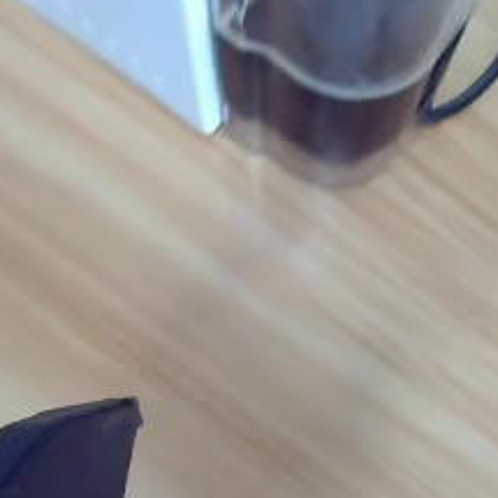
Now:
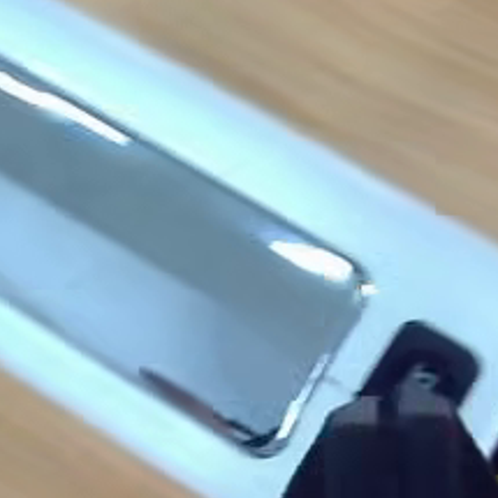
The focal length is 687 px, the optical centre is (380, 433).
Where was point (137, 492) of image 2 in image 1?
out of view
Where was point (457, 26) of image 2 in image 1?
out of view
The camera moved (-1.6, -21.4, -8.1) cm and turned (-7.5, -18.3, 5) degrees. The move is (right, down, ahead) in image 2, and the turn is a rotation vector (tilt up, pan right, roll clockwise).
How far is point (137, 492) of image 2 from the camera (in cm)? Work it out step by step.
In image 1: out of view, so can't triangulate
Depth ≈ 40.2 cm
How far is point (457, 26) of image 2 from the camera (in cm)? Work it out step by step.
In image 1: out of view, so can't triangulate
Depth ≈ 36.6 cm
